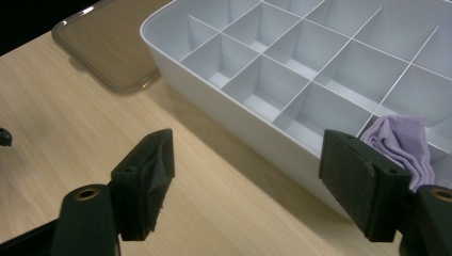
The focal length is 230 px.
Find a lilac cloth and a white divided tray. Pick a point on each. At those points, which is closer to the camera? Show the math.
Lilac cloth: pixel (394, 136), depth ≈ 18.3 cm
White divided tray: pixel (366, 50), depth ≈ 24.7 cm
Depths: 18.3 < 24.7
Closer to the camera: lilac cloth
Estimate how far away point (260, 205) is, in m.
0.221
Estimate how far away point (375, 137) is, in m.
0.180
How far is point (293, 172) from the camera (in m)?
0.208
